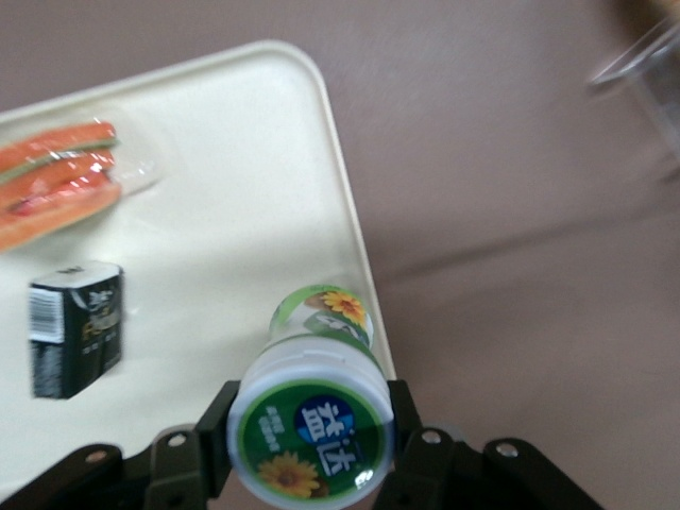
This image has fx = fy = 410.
[request] Find the distance between the wrapped sandwich at x=58, y=180 and the camera.
[A] 22.6 cm [B] 2.5 cm [C] 10.9 cm [D] 5.2 cm
[reply] [A] 22.6 cm
[request] Please tell me the depth of point x=440, y=362 as seen from the camera.
[A] 29.8 cm [B] 48.4 cm
[reply] [A] 29.8 cm
[request] Does the green gum at x=311, y=420 sit beyond the 30 cm mark from the camera?
[A] Yes [B] No
[reply] [B] No
[request] Depth reading at point x=449, y=458?
[A] 9.7 cm [B] 20.9 cm
[reply] [A] 9.7 cm
[request] Length of the straight line joining the green gum at x=311, y=420 and point x=245, y=185?
[A] 37.9 cm [B] 18.4 cm
[reply] [B] 18.4 cm
[request] How far does point x=512, y=282 lie from the point of view of this shot?
[A] 16.7 cm [B] 28.4 cm
[reply] [B] 28.4 cm
[request] does the camera sit more than 10 cm from the small black box at x=72, y=327
[A] No [B] Yes
[reply] [B] Yes
